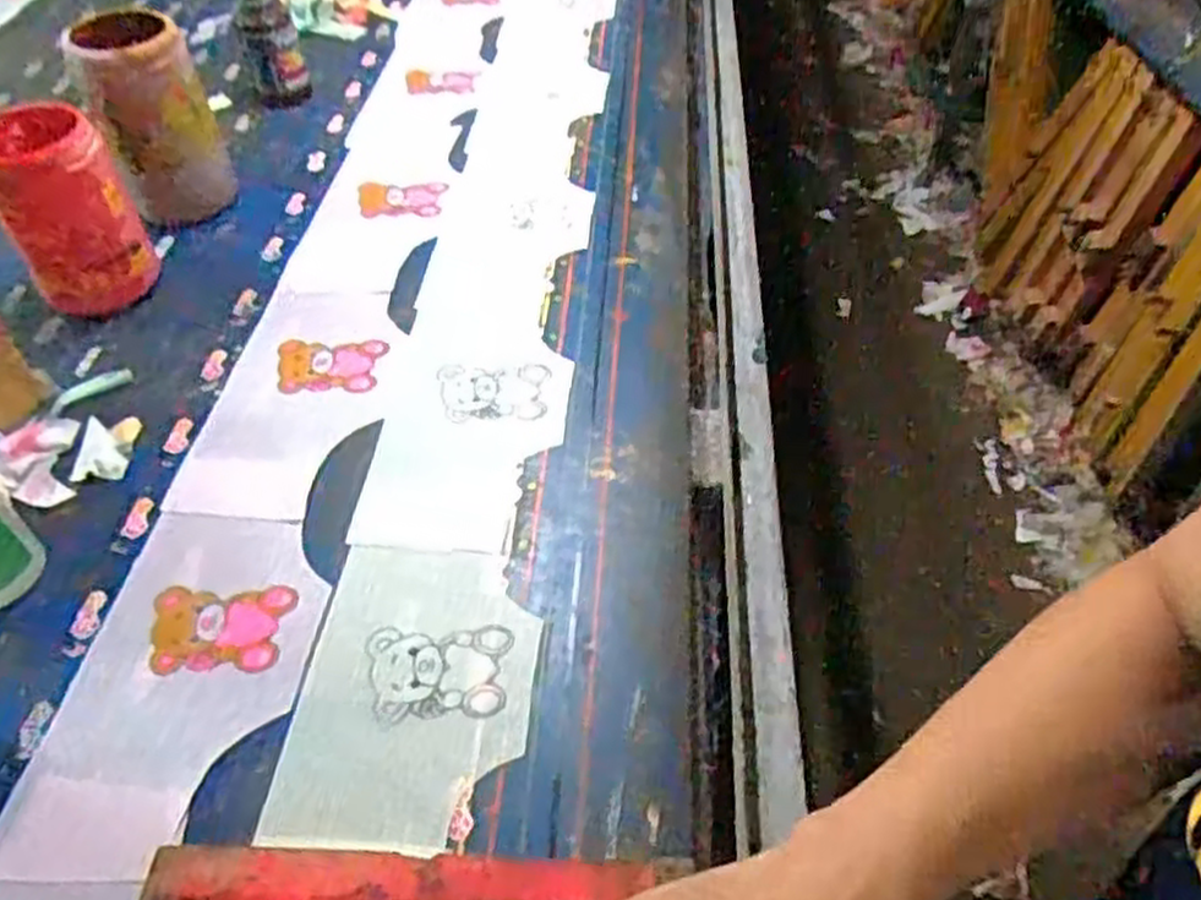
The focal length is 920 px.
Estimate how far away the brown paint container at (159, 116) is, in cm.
82.9
